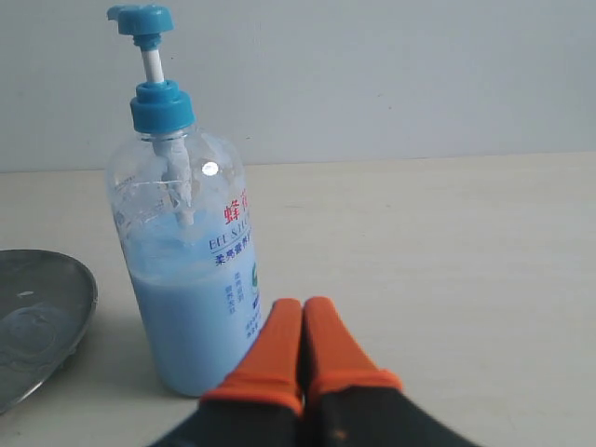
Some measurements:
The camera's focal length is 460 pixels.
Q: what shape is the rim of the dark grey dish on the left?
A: rounded, partly cut off
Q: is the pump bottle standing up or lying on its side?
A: standing upright
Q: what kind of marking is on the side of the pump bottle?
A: it has printed writing in red and blue characters.
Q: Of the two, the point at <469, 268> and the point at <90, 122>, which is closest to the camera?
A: The point at <469, 268>
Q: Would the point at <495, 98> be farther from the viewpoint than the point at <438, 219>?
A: Yes
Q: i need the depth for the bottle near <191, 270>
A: About 28.2 cm
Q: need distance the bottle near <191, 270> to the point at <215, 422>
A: About 22.2 cm
